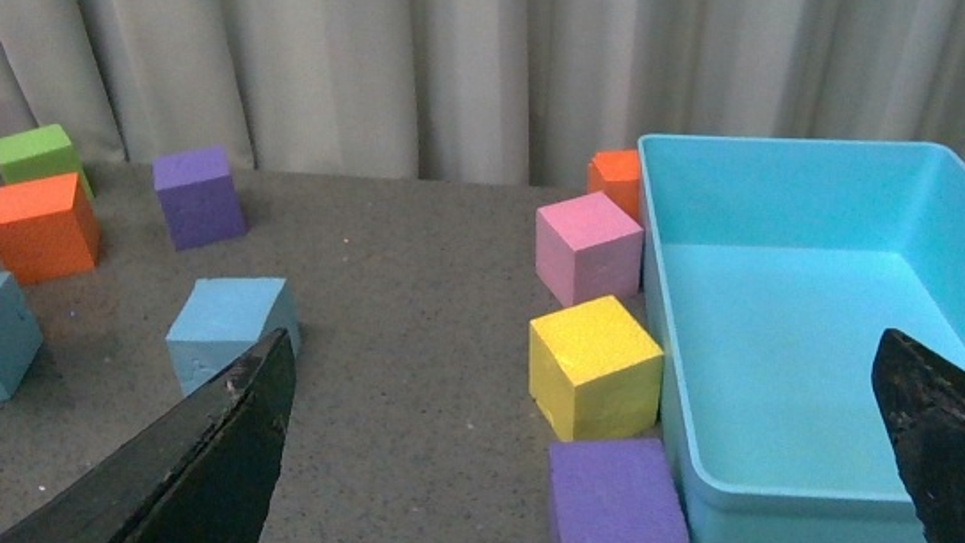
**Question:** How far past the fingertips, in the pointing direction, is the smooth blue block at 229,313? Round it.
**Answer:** 26 cm

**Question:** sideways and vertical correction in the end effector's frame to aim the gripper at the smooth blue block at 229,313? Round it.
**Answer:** left by 18 cm; down by 22 cm

